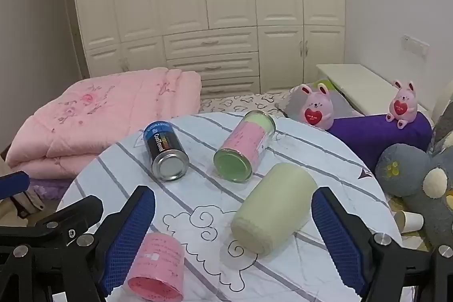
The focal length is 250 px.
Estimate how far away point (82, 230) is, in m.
0.114
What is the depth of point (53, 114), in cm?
101.3
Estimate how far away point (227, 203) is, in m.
0.360
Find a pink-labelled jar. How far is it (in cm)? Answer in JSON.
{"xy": [237, 158], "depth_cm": 37.2}
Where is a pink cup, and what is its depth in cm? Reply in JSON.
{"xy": [155, 277], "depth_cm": 19.6}
